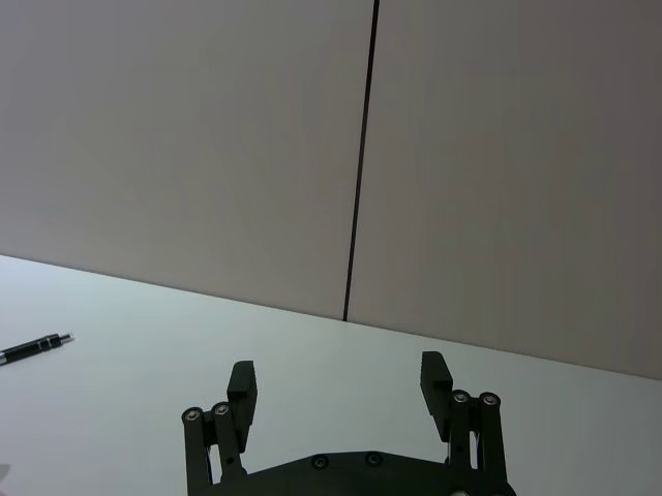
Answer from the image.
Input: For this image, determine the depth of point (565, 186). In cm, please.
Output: Around 34.2 cm.
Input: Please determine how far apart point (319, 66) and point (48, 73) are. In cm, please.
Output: Around 29.1 cm.
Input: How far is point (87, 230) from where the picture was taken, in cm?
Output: Around 50.0 cm.
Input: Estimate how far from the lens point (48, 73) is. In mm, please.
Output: Around 417 mm.
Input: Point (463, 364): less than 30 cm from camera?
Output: Nope.
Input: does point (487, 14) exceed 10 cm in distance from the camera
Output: Yep.
